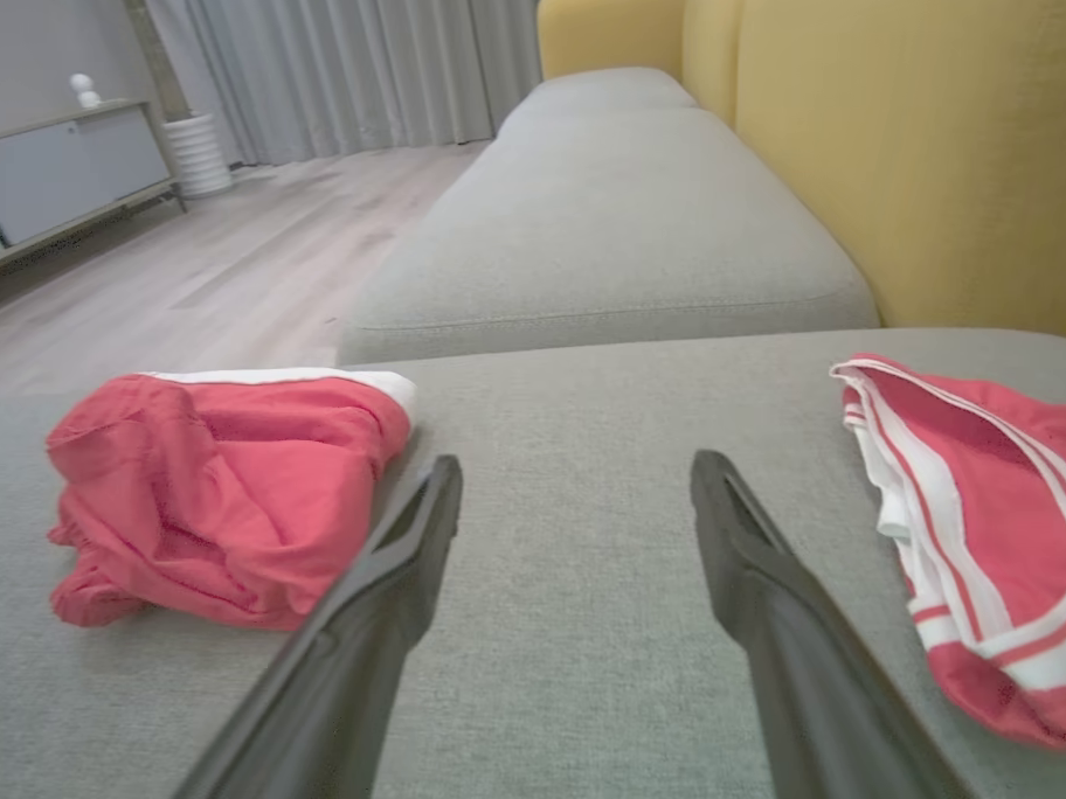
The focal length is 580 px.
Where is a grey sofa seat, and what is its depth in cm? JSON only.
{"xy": [574, 689], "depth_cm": 19.5}
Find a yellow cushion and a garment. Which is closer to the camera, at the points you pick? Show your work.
Yellow cushion: pixel (1031, 119), depth ≈ 40.5 cm
Garment: pixel (221, 464), depth ≈ 23.6 cm
Comparison: 23.6 < 40.5
Closer to the camera: garment
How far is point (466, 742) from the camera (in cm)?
18.5
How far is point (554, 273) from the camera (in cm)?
59.1
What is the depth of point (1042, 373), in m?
0.345
